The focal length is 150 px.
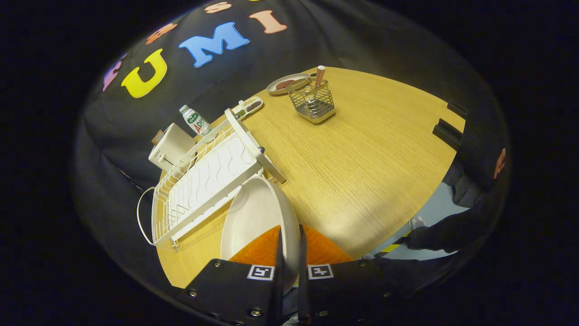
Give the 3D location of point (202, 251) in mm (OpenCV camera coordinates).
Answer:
(-216, 224, 249)

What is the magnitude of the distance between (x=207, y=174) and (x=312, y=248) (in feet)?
1.273

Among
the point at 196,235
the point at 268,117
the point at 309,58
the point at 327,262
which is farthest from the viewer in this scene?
the point at 309,58

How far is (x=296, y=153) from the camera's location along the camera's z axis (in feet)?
1.091

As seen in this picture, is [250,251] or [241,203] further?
[241,203]

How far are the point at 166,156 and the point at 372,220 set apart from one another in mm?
580

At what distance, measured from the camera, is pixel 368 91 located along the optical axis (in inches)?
14.56

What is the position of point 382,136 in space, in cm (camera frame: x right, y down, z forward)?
(19.2, -7.9, 27.0)

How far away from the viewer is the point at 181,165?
39.1 cm

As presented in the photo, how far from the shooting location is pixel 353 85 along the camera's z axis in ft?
1.366

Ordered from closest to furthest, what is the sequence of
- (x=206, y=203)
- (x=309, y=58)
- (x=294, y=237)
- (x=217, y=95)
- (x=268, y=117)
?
(x=294, y=237), (x=206, y=203), (x=268, y=117), (x=217, y=95), (x=309, y=58)

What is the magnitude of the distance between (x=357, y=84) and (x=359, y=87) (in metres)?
0.029

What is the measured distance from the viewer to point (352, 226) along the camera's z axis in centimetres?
20.2

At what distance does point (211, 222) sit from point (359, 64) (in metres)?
1.164

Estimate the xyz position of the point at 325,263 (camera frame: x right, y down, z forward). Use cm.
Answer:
(2.0, 6.7, 7.3)

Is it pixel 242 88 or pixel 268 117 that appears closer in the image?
pixel 268 117

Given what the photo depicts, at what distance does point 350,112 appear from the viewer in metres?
0.348

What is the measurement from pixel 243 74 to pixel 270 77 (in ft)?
0.553

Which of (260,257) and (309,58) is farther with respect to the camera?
(309,58)

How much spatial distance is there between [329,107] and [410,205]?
0.291m

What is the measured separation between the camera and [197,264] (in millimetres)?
227

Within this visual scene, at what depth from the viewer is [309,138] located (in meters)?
0.346

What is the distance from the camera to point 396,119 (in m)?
0.274
